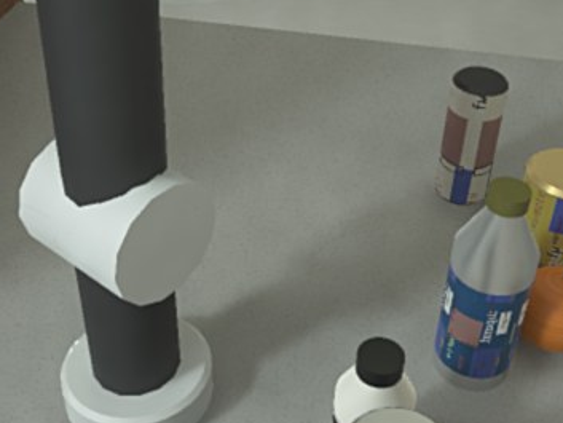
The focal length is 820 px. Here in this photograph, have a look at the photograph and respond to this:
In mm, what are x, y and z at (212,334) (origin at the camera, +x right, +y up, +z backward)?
(-55, -100, -676)

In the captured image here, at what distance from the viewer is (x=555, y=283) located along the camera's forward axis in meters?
0.64

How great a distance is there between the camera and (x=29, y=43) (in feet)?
3.49

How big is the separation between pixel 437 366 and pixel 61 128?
351mm

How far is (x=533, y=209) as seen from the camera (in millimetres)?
680

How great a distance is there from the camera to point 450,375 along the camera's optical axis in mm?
634

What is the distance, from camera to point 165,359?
577mm

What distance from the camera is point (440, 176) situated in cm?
81.1

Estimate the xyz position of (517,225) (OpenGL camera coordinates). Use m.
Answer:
(0.162, -0.010, -0.552)

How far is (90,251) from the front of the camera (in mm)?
482

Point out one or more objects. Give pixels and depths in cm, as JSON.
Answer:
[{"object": "can", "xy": [471, 134], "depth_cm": 76.0}, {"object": "bottle", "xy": [487, 289], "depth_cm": 56.8}]

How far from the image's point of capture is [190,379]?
0.59 m
